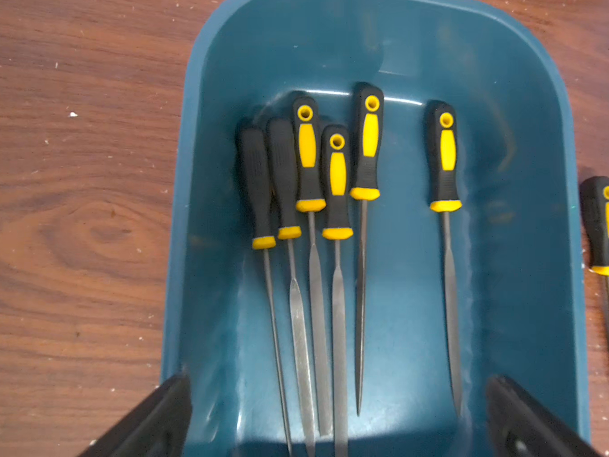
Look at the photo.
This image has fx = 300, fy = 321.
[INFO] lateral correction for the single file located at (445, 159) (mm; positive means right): +67
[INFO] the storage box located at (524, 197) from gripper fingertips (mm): 131
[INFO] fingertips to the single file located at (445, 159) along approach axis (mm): 114
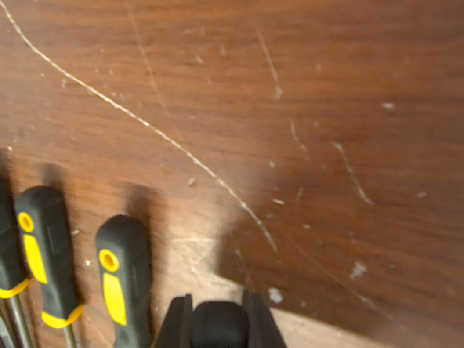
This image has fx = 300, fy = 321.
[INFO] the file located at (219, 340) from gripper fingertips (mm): 23
